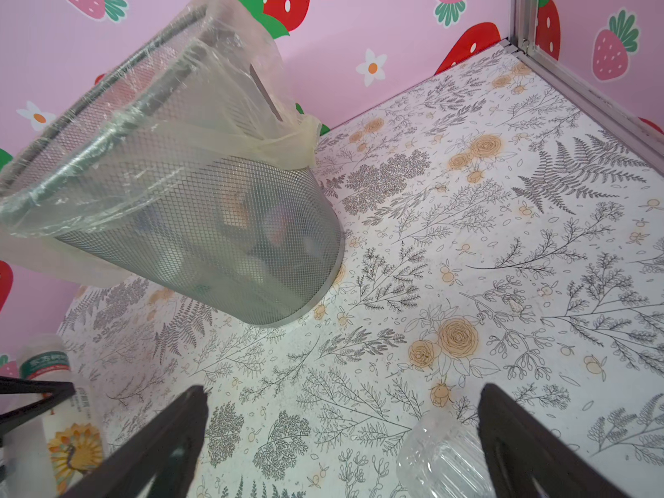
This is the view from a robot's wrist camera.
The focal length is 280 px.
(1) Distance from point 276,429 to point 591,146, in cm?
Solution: ~49.3 centimetres
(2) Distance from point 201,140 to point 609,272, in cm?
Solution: ~37.6 centimetres
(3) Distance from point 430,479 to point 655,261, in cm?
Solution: ~27.7 centimetres
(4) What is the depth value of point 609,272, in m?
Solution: ~0.257 metres
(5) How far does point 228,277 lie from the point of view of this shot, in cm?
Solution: ~29.2 centimetres
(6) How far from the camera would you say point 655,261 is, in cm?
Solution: ~24.5 centimetres
